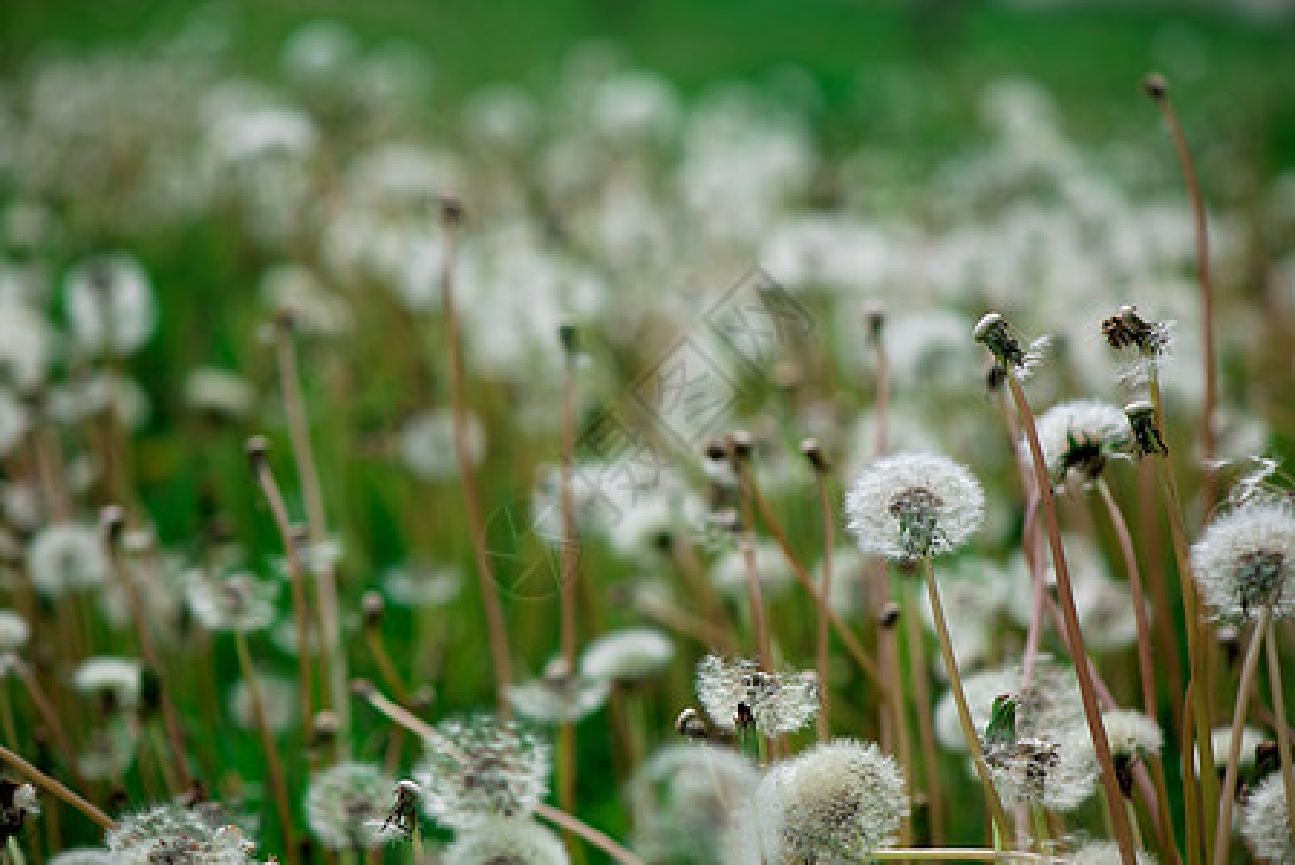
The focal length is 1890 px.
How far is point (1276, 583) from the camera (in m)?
0.60
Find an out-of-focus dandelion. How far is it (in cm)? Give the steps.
Location: (347, 805)
Edge pixels: (324, 846), (370, 765)
Size in the image = sqrt((370 - 324)**2 + (846 - 765)**2) = 93 px
Real size ~ 3.5 cm
Distance from the camera = focal length * real size / size in the image = 1890 * 3.5 / 93 = 71.1 cm
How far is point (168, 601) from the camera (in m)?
1.01
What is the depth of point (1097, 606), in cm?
87.0
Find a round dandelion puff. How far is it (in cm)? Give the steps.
Location: (912, 506)
Edge pixels: (846, 514), (982, 500)
Size in the image = sqrt((982 - 846)**2 + (514 - 500)**2) = 137 px
Real size ~ 4.6 cm
Distance from the camera = focal length * real size / size in the image = 1890 * 4.6 / 137 = 63.5 cm
